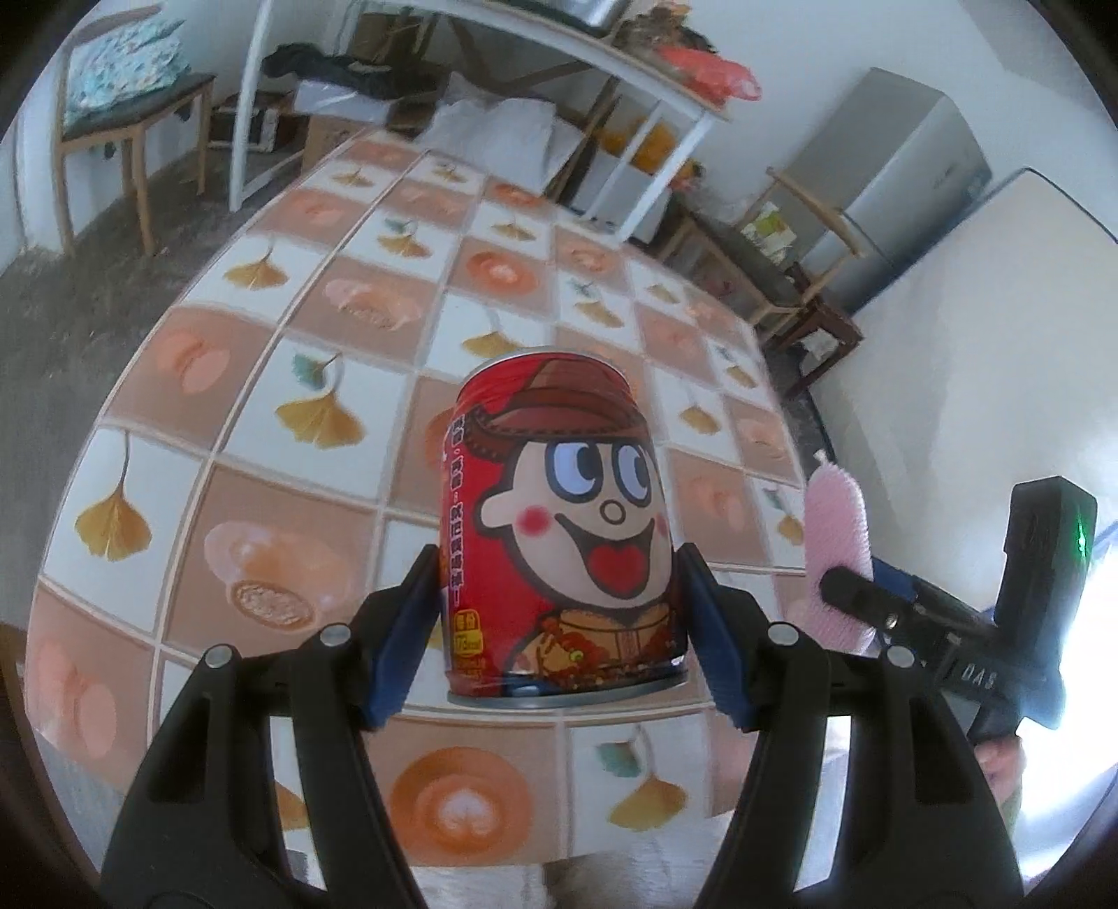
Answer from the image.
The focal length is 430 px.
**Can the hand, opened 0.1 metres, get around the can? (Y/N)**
Y

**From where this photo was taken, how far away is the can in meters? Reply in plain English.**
The z-distance from the camera to the can is 0.093 metres.

